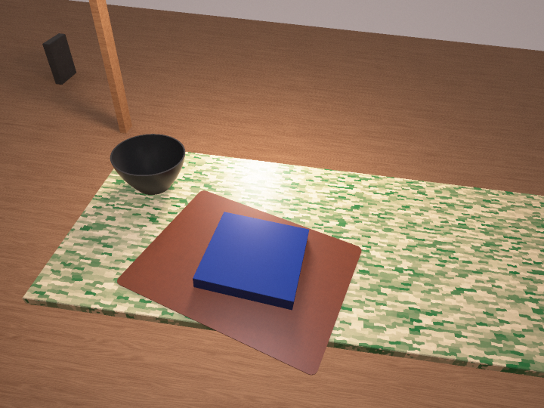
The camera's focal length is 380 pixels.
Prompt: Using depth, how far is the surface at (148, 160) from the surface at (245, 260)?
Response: 53.5 cm

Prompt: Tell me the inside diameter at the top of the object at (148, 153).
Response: 21.4 cm

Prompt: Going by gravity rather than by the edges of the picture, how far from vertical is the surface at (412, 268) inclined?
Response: 90°

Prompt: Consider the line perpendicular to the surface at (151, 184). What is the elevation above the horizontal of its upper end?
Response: 23°

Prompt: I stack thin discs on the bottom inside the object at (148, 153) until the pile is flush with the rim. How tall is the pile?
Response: 11.7 cm

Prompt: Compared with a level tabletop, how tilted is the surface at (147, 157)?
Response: 62°

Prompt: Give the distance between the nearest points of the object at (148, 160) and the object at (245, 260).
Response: 19.4 cm

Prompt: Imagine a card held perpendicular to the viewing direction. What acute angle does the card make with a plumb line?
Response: 43°

